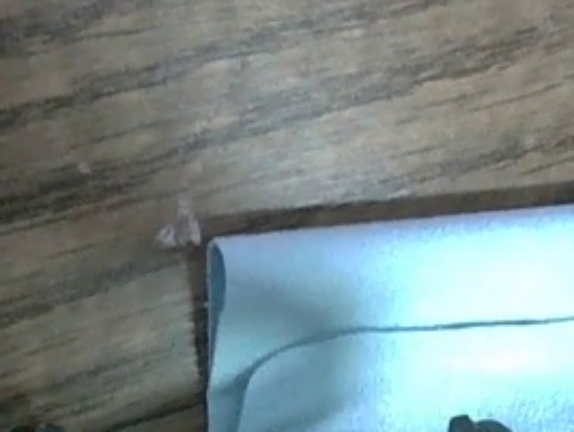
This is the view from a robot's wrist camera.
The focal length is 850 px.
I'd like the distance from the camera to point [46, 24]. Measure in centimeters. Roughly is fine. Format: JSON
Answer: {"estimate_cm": 9}
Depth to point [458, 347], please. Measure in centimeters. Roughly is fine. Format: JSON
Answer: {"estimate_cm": 11}
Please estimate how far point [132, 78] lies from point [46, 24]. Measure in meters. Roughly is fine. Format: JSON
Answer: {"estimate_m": 0.01}
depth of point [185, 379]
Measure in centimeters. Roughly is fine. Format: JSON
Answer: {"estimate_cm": 10}
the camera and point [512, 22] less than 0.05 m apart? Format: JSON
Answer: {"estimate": false}
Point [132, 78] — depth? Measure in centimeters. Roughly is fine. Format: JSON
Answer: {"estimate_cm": 9}
